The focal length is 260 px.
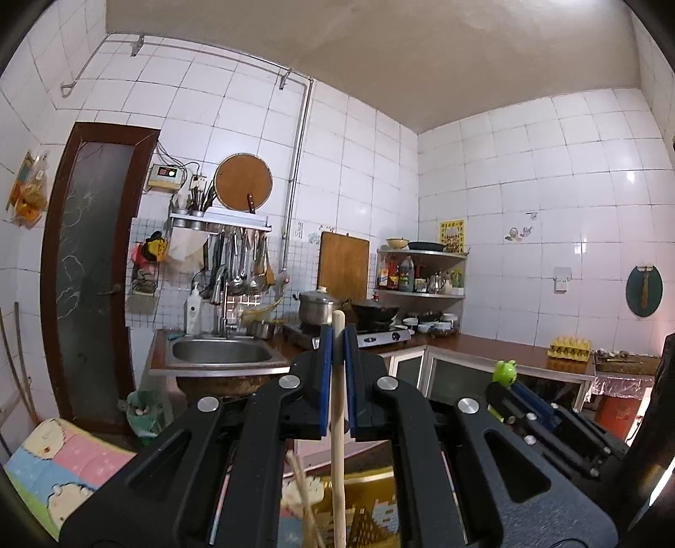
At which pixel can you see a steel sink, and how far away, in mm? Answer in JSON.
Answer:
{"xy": [220, 351], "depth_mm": 1061}

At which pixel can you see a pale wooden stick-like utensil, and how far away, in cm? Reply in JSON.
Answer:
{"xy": [338, 422], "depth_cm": 10.6}

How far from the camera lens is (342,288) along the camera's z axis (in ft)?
6.12

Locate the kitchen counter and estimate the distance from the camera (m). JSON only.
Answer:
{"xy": [507, 347], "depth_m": 1.446}

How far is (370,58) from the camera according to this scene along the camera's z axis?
1.45 metres

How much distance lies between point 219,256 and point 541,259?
6.912ft

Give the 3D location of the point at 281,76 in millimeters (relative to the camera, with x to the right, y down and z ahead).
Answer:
(-424, -1451, 1552)

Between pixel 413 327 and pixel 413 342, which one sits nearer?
pixel 413 342

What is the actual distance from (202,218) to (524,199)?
2185 mm

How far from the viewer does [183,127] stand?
119.9cm

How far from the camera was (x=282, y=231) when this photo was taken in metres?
1.61

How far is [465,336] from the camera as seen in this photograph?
1.84 metres

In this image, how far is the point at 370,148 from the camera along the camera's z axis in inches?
81.38

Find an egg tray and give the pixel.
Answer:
(569,347)

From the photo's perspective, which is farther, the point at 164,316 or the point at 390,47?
the point at 390,47

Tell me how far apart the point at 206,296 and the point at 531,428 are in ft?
4.82

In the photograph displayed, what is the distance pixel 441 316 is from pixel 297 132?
5.852ft

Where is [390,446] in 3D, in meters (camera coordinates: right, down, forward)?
(0.341, 1.160, 1.385)

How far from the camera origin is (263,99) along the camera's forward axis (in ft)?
4.88

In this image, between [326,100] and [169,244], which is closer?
[169,244]

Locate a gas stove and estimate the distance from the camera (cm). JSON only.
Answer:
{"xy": [380, 334], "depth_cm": 143.3}

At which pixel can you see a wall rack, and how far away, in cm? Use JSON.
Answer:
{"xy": [236, 220], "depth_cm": 138.0}

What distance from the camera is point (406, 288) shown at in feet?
6.54
